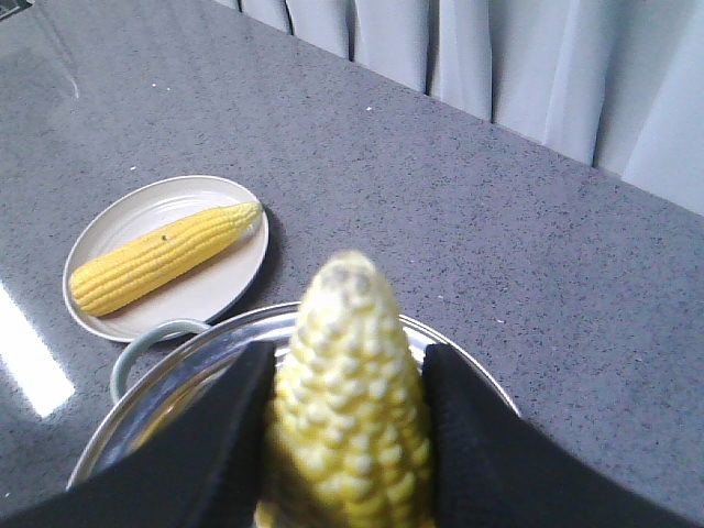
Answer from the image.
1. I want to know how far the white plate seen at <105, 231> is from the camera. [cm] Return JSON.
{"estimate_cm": 55.6}
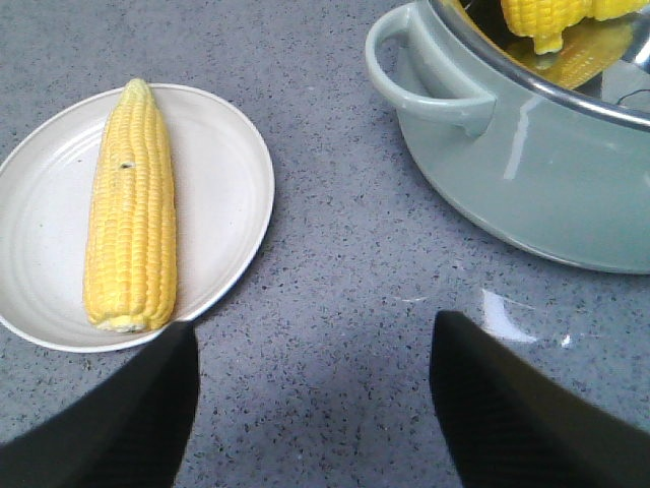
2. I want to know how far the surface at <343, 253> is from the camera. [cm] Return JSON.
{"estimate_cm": 31.9}
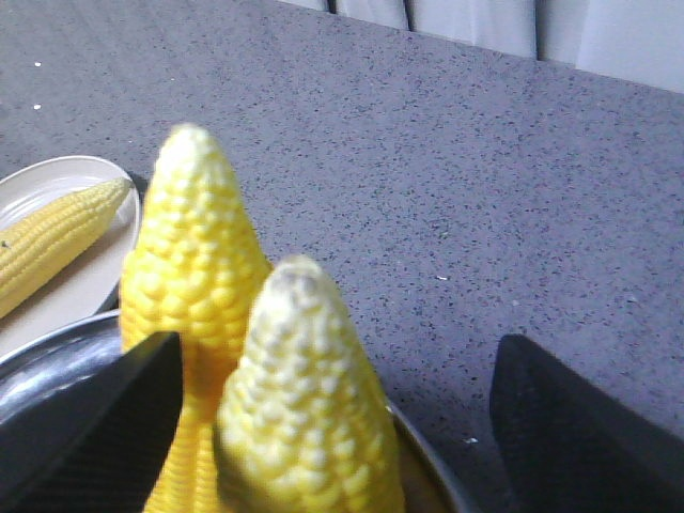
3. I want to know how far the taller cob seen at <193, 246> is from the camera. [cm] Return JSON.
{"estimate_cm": 11.1}
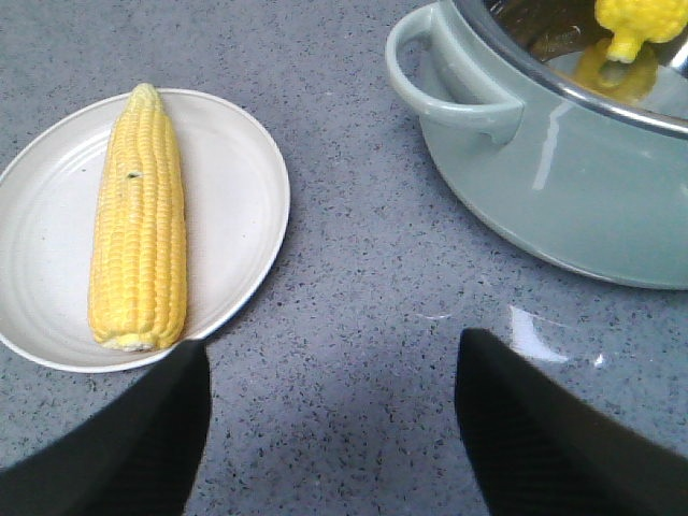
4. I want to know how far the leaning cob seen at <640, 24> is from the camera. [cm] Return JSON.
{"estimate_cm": 27.6}
